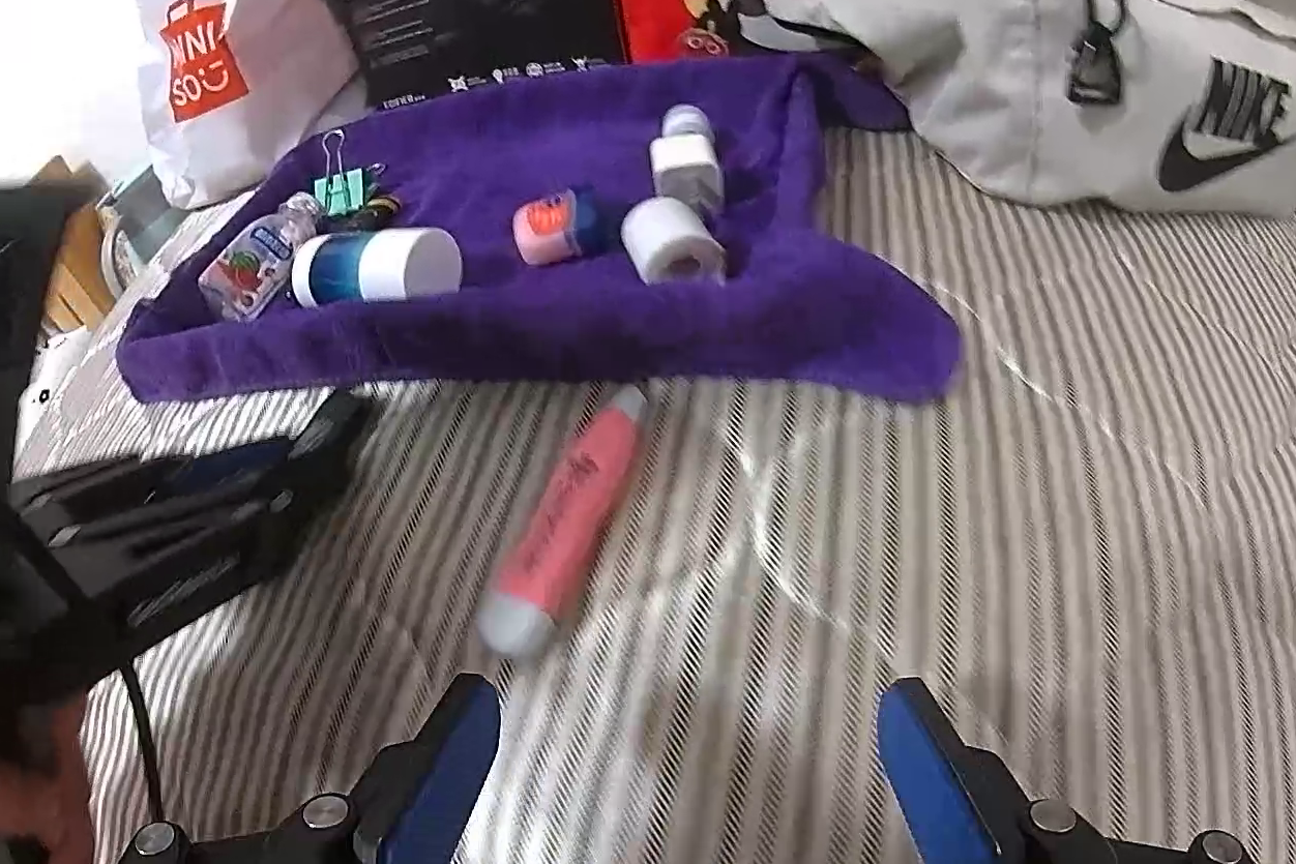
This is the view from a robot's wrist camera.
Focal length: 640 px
Suppose the picture is shown in a mirror. Does the grey Nike bag at column 1077, row 36 then appear on the right?
A) yes
B) no
-> B
If this photo were flipped top-to-bottom, on which side of centre would the white shopping bag at column 248, row 55 be: left or right?
A) right
B) left
-> B
